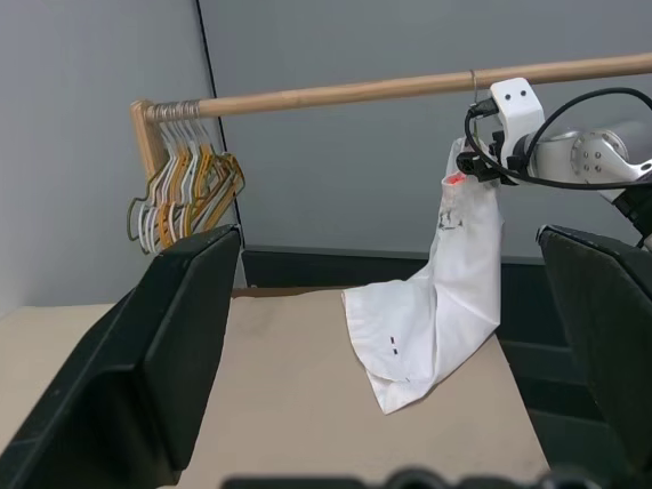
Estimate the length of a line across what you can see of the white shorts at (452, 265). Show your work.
Physical span: about 25.7 cm
Edge pixels: (369, 379), (498, 204)
Span in pixels = sqrt((498 - 369)^2 + (379 - 204)^2) = 217 px
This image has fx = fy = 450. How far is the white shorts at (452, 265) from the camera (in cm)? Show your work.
Distance from the camera = focal length * physical span / span in pixels = 450 * 25.7 / 217 = 53.3 cm
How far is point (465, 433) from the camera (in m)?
0.416
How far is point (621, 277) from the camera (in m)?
0.074
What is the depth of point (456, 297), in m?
0.574
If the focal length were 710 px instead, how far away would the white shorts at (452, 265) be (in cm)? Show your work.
Distance from the camera = focal length * physical span / span in pixels = 710 * 25.7 / 217 = 84.1 cm
